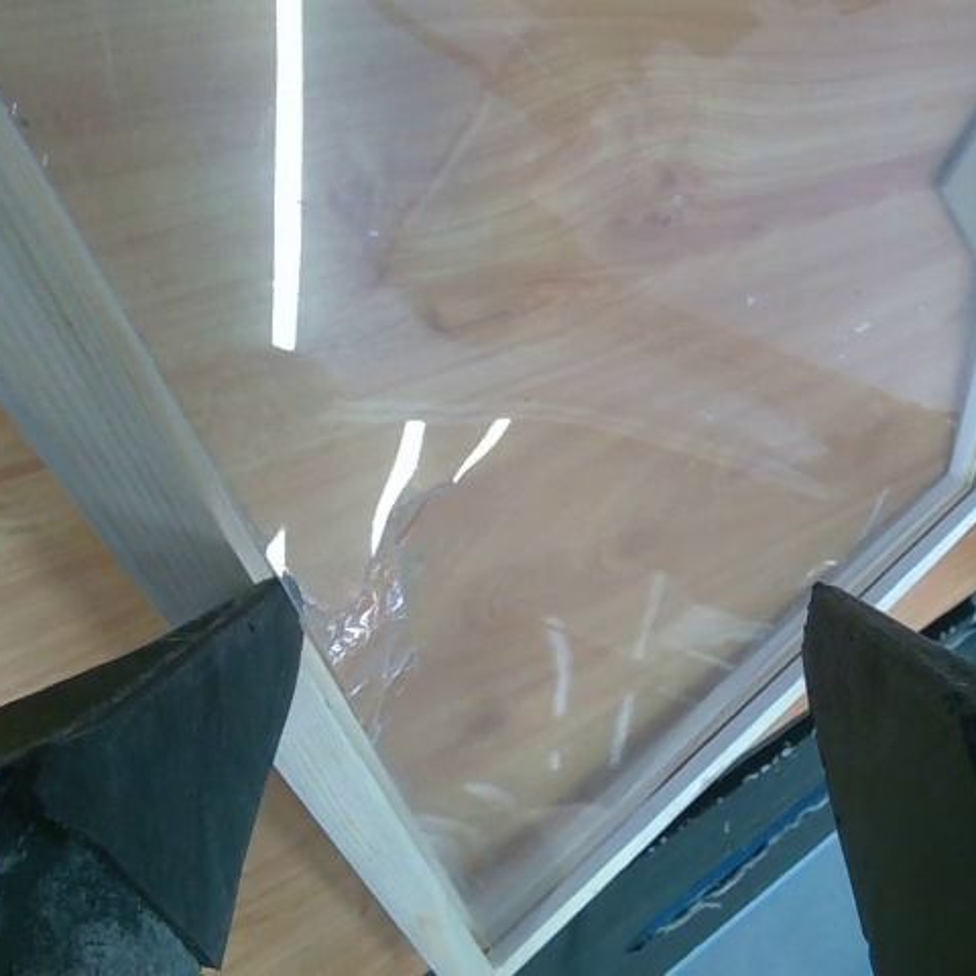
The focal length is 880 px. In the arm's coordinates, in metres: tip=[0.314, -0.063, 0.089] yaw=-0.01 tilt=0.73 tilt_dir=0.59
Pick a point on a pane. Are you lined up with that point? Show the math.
Pane: at (568, 354)
Going straight down, the gripper lands at: (339, 429)
Gap right in the picture ≈ 0.069 m
Gap up in the picture ≈ 0.005 m
Picture right, in the arm's axes = (cos(yaw), sin(yaw)) = (cos(-0.01), sin(-0.01)) = (1.000, -0.010)
Picture up, in the arm's axes = (-sin(yaw), cos(yaw)) = (0.010, 1.000)
Move = gap right × picture right + gap up × picture up = 0.069 × (1.000, -0.010) + 0.005 × (0.010, 1.000) = (0.069, 0.004) m
Goal = tip + move = (0.314, -0.063) + (0.069, 0.004) = (0.383, -0.059) m
Distance to move = √(0.069² + 0.004²) = 0.069 m
Lined up (within 0.02 m)? 0.069 ≥ 0.02, so no
